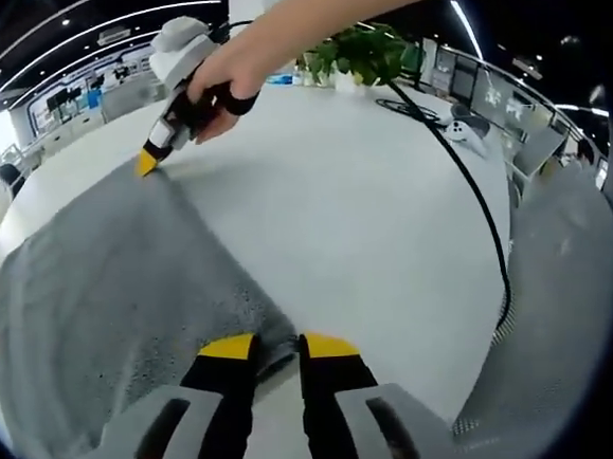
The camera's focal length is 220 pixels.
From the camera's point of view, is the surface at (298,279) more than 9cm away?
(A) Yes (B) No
A
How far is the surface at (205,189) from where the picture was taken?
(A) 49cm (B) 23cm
B
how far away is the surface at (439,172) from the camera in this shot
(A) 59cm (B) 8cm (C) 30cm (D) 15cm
C
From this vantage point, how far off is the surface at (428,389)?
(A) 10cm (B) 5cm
A
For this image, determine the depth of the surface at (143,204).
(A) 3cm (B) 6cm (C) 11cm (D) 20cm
D
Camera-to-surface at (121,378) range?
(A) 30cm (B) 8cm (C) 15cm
B
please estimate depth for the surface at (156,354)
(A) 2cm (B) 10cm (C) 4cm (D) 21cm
B
